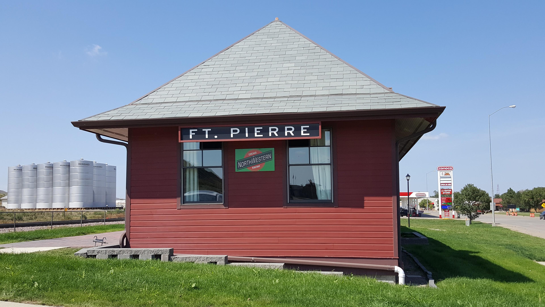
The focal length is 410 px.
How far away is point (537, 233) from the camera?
1172 inches

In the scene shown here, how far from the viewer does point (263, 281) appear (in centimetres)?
711

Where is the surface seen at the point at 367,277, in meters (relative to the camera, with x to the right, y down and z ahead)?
(2.01, 2.62, 8.76)

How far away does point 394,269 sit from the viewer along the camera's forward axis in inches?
356

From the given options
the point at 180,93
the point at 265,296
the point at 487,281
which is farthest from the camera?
the point at 180,93

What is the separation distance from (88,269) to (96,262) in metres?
0.69

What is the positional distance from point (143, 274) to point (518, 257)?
12813mm

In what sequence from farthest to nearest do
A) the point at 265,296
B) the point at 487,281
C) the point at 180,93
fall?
the point at 180,93 > the point at 487,281 > the point at 265,296

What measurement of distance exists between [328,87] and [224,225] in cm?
420

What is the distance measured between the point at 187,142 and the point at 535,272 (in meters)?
10.1

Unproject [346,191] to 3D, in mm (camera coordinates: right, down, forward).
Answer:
(1679, 856, 9414)

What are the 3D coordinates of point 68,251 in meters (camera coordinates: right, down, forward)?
(-5.22, 2.51, 10.57)

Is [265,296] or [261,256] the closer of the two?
[265,296]

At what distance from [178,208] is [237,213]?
1457mm

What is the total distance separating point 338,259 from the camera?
30.5 feet

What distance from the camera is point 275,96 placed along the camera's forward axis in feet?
33.3

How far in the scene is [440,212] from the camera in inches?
2082

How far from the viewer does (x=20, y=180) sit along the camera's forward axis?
49156 mm

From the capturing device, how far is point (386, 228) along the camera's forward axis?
9188 mm

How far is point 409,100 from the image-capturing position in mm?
9156

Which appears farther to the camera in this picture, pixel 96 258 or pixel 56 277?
pixel 96 258

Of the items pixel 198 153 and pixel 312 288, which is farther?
pixel 198 153

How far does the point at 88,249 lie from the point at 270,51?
702cm
